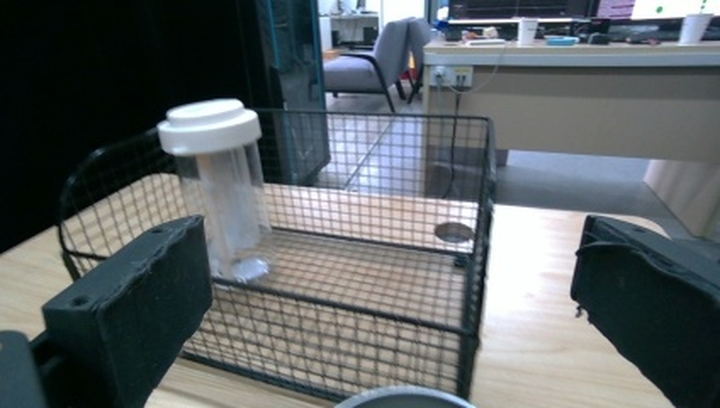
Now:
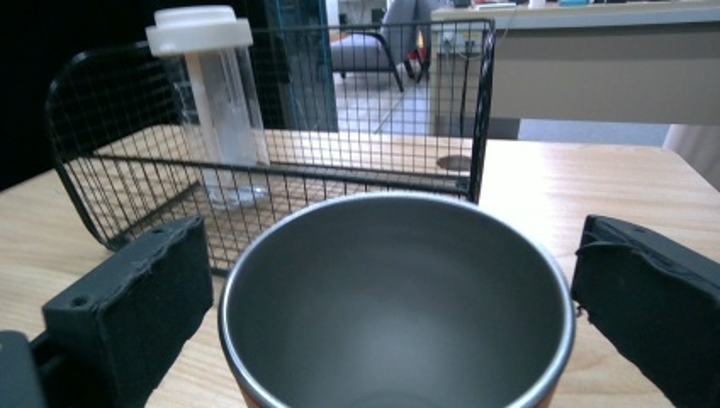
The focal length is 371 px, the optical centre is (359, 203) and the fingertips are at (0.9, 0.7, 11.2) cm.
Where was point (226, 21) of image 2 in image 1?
[238, 121]
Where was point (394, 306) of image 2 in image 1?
out of view
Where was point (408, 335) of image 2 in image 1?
out of view
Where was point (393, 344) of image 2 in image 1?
out of view
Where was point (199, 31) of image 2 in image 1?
[212, 134]
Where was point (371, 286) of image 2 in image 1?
out of view
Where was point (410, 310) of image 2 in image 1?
out of view
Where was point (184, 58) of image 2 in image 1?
[195, 157]
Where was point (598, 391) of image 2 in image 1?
out of view
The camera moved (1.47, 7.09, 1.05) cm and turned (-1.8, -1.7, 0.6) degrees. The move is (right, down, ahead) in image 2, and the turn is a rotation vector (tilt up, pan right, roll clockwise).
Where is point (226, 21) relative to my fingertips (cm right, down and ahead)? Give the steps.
Match in image 1: (238, 121)
Lens distortion: small
With the camera's turn undone = (238, 121) rotated by (1.8, 1.7, -0.6) degrees = (248, 111)
Shift in y = 111 - 21 = 90 px
Pixels from centre = 111 - 203 = -92 px
Depth = (focal length · move down - pixels from centre · move ahead) / shift = (371 · 7.09 - (-92) · 1.05) / 90 = (2630.39 - (-96.6)) / 90 = 2726.99 / 90 = 30.3 cm
Right of the camera ≈ -10.9 cm
Down from the camera ≈ -15.1 cm
Offset = (right, down, depth) - fingertips = (-10.9, -15.1, 30.3) - (0.9, 0.7, 11.2) = (-11.8, -15.8, 19.1) cm
Would the fingertips close on that exact spot? no
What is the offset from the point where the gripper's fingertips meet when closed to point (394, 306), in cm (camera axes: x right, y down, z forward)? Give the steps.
Match in image 1: out of view, so can't triangulate
Depth ≈ 15.6 cm
Right of the camera = (x - centre x) · depth / focal length = (394 - 359) · 15.6 / 371 = 1.5 cm
Down from the camera = (y - centre y) · depth / focal length = (306 - 203) · 15.6 / 371 = 4.3 cm
Offset = (right, down, depth) - fingertips = (1.5, 4.3, 15.6) - (0.9, 0.7, 11.2) = (0.6, 3.6, 4.4) cm
Would the fingertips close on that exact spot? no
